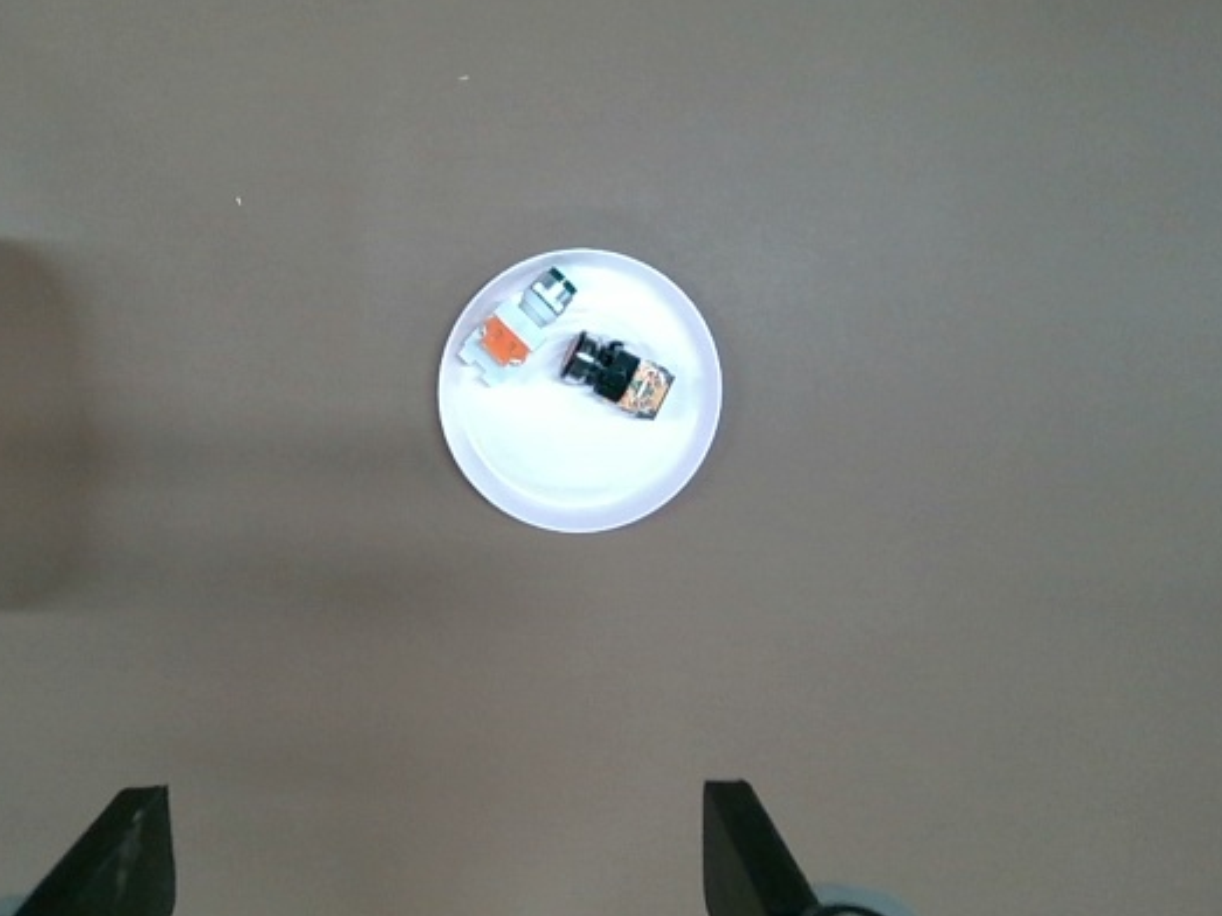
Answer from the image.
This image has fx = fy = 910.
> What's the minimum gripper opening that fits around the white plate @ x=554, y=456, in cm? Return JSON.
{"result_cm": 18.4}
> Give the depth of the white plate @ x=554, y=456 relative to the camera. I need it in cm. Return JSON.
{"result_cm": 61.1}
